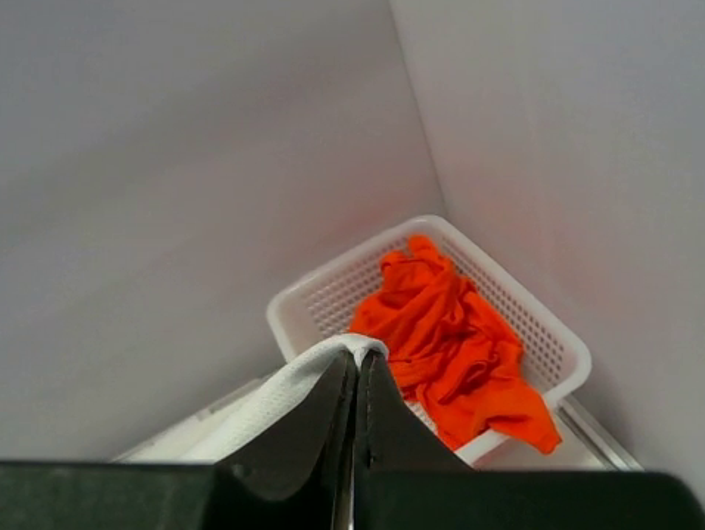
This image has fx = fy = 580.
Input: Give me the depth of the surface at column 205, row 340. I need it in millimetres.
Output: about 762 mm
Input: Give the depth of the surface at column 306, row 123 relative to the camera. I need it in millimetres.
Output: about 662 mm
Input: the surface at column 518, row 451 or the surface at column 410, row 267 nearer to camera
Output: the surface at column 518, row 451
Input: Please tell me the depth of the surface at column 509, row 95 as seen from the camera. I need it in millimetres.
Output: about 489 mm
